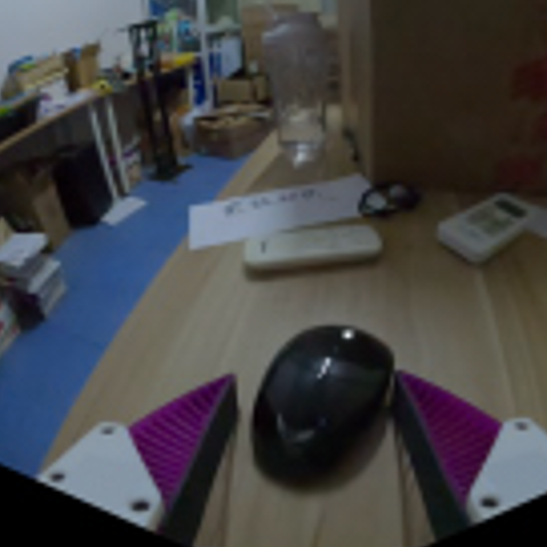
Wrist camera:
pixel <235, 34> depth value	2900mm
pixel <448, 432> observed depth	104mm
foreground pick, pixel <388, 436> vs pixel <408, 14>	pixel <388, 436>
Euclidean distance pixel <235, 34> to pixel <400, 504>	3737mm
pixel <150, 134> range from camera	2262mm
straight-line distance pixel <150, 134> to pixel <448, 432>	2570mm
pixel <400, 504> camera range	144mm
